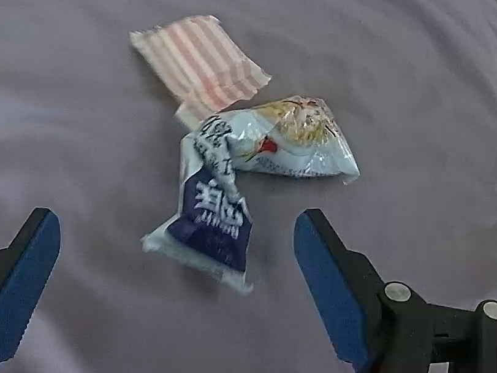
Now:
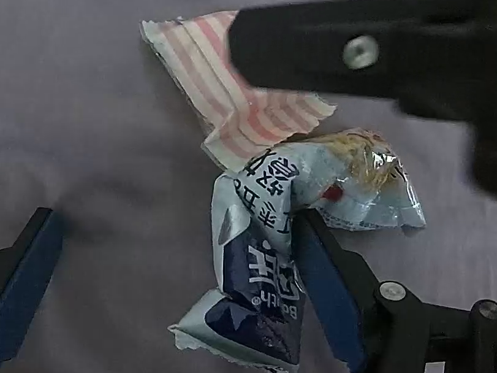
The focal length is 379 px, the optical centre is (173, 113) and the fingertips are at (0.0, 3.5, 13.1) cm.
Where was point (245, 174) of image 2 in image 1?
[200, 134]
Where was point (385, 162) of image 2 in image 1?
[315, 122]
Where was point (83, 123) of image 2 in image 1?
[91, 106]
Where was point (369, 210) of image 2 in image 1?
[307, 161]
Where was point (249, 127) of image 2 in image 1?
[209, 99]
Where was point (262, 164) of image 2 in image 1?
[210, 126]
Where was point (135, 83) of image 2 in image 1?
[126, 76]
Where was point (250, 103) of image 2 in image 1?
[204, 82]
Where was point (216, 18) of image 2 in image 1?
[179, 25]
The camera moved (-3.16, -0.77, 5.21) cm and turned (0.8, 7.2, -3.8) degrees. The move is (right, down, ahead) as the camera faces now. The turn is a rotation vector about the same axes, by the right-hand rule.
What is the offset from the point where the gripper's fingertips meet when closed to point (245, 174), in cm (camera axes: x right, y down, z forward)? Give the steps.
Same point in image 1: (200, 134)
Lens distortion: small
Corrected for the turn = (200, 134) rotated by (-0.8, -7.2, 3.8) degrees = (151, 139)
Disparity in x = 151 - 245 = -94 px
Pixels from centre = 151 - 173 = -22 px
Depth = (focal length × move right - pixels from centre × move ahead) / disparity = (379 × (-3.16) - (-22) × 5.21) / (-94) = (-1197.64 - (-114.62)) / (-94) = -1083.02 / (-94) = 11.5 cm
Right of the camera = (x - centre x) × depth / focal length = (245 - 173) × 11.5 / 379 = 2.2 cm
Down from the camera = (y - centre y) × depth / focal length = (174 - 113) × 11.5 / 379 = 1.9 cm
Offset = (right, down, depth) - fingertips = (2.2, 1.9, 11.5) - (0.0, 3.5, 13.1) = (2.2, -1.6, -1.6) cm
If I closed now, would that point be between the fingertips? no
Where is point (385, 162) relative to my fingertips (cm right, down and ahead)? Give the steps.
Same point in image 1: (315, 122)
Lens distortion: too large to triangulate
Estimated depth ≈ 11.6 cm
Right of the camera ≈ 7.4 cm
Down from the camera ≈ 1.7 cm
Offset = (right, down, depth) - fingertips = (7.4, 1.7, 11.6) - (0.0, 3.5, 13.1) = (7.4, -1.8, -1.5) cm
If I closed now, would that point be between the fingertips? no
